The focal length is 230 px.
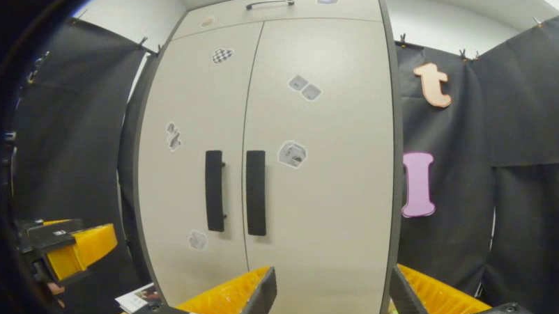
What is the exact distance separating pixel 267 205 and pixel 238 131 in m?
0.150

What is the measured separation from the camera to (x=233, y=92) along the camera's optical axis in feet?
1.276

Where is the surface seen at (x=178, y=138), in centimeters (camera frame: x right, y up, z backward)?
(-19.6, 4.5, -39.5)

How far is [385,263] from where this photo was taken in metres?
0.316

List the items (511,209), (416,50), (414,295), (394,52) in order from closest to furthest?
1. (414,295)
2. (394,52)
3. (511,209)
4. (416,50)

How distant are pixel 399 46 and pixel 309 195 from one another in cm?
109.1

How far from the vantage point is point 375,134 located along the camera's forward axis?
1.103 ft

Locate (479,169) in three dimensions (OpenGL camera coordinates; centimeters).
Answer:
(93.6, -3.5, -74.7)

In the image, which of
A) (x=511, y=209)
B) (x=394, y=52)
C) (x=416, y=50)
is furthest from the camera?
(x=416, y=50)

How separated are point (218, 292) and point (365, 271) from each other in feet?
1.054

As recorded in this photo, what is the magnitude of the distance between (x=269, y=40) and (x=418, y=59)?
93.0cm

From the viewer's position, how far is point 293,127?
363mm

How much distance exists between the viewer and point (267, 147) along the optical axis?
369 millimetres

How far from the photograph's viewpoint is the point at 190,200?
15.15 inches

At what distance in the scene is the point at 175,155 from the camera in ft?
1.293

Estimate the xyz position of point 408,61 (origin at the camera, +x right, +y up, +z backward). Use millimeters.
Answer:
(604, 582, -903)

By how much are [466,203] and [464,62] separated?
90.7 cm

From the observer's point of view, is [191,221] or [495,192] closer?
[191,221]

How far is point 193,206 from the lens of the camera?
0.384 metres

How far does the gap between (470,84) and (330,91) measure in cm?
105.4

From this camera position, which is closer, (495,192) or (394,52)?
(394,52)

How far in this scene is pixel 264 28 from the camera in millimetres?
392

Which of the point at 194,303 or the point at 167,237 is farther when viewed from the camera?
the point at 167,237
